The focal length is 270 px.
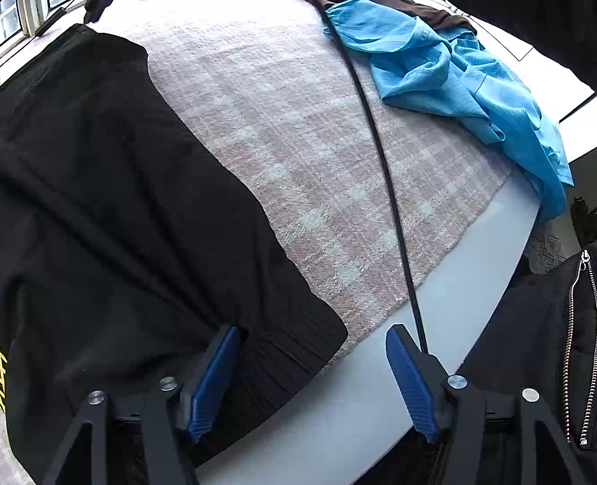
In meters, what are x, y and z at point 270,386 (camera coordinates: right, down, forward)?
(-0.013, 0.065, 0.108)

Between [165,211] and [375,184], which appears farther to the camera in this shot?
[375,184]

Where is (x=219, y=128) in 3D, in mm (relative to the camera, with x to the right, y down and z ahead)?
(-55, -79, 168)

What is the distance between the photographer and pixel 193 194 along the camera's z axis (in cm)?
13.2

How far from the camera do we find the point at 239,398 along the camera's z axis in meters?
0.103

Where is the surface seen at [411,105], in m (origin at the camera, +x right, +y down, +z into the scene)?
(0.108, -0.136, 0.222)

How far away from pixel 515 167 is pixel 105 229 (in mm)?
427

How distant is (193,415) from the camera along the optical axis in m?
0.060

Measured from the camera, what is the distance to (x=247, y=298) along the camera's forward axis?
4.84 inches

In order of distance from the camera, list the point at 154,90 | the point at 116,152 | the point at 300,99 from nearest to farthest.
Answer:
the point at 116,152 → the point at 154,90 → the point at 300,99

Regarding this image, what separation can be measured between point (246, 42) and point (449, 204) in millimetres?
253

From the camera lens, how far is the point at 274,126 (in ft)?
0.589

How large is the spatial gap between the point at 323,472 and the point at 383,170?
20.8 cm

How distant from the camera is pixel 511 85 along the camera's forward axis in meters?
0.211

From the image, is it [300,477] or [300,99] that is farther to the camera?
[300,99]

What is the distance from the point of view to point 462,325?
0.160 metres

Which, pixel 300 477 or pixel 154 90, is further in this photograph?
pixel 154 90

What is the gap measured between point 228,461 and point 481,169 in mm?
335

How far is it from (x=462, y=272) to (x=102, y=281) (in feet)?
0.777

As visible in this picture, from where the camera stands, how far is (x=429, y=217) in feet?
0.609

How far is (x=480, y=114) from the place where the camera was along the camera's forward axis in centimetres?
21.6

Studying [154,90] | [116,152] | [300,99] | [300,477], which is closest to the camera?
[300,477]

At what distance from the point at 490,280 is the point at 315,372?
17.1cm
